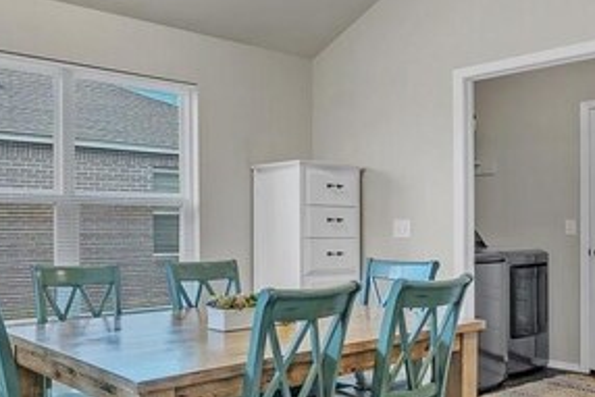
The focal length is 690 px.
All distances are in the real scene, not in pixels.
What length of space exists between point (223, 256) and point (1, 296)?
1518 mm

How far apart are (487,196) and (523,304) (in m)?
1.14

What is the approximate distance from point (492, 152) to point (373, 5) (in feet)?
6.70

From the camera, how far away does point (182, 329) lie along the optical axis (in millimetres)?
2547

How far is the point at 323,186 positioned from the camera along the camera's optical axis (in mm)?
4567

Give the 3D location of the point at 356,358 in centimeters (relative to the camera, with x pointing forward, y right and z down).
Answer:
(246, 19, 56)

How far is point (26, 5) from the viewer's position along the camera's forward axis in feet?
11.5

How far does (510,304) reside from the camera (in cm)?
533

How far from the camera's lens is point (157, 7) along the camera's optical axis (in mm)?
4008

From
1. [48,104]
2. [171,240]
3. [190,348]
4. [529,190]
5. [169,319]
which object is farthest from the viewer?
[529,190]

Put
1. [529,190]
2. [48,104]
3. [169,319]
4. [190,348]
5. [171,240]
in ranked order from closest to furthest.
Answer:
[190,348] < [169,319] < [48,104] < [171,240] < [529,190]

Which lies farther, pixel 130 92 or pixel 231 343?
pixel 130 92

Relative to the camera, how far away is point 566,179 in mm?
5914

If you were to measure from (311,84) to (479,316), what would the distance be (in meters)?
2.03

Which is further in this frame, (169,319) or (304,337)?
(169,319)

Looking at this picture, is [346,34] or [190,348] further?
[346,34]

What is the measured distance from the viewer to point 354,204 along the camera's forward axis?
4.84 m

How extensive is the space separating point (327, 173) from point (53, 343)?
106 inches

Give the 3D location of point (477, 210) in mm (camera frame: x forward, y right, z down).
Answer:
(6393, 1507, 113)

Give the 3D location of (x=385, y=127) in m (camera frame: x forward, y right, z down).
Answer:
(4.78, 0.56, -0.47)

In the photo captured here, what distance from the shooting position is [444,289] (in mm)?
2455

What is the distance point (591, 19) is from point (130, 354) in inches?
120

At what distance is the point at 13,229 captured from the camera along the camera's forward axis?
3.51 metres
